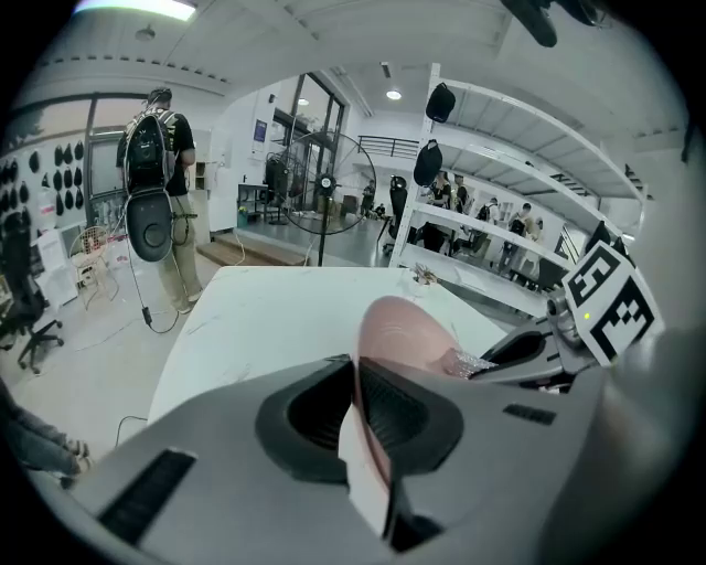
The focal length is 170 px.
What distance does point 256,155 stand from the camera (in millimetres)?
2719

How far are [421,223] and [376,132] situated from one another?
6.339 meters

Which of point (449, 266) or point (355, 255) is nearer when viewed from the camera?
point (449, 266)

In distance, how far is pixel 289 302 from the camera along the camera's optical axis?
0.325m

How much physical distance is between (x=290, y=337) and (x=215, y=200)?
305.5 cm

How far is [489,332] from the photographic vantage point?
0.340 metres

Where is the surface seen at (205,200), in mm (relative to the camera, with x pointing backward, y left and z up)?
(-1899, 2240, 1205)

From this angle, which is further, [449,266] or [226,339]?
[449,266]

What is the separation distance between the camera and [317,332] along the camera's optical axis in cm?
27.1

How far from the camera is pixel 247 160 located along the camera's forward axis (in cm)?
258.7

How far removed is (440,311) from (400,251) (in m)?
0.718

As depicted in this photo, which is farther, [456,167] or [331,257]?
[331,257]

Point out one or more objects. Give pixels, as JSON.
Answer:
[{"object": "person", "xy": [183, 141]}, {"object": "standing fan", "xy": [325, 182]}]

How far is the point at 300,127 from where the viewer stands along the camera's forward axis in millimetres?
3675

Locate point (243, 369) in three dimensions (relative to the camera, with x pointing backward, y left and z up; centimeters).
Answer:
(-17.9, 14.3, -11.8)

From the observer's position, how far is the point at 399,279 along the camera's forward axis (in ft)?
1.753

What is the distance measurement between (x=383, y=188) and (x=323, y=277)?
690.8cm

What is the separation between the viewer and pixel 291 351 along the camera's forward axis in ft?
0.742
